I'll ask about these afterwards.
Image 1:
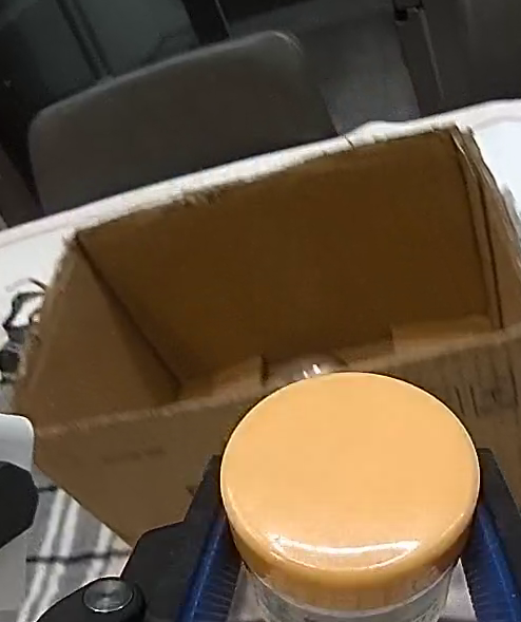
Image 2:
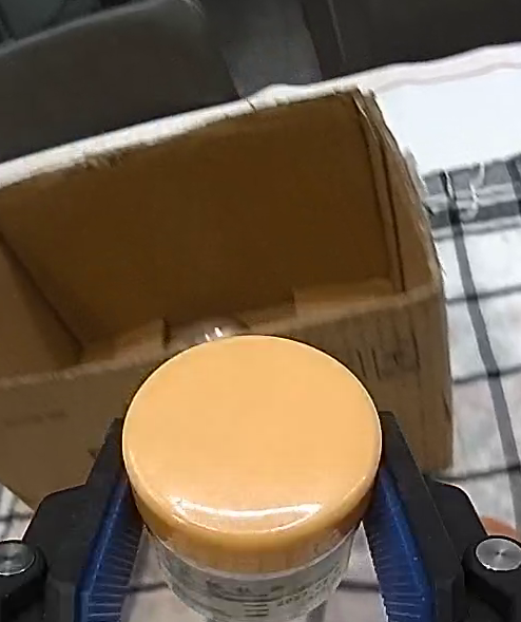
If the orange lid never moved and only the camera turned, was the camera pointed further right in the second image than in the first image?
Yes
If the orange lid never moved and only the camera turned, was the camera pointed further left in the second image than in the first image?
No
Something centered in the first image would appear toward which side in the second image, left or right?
Left
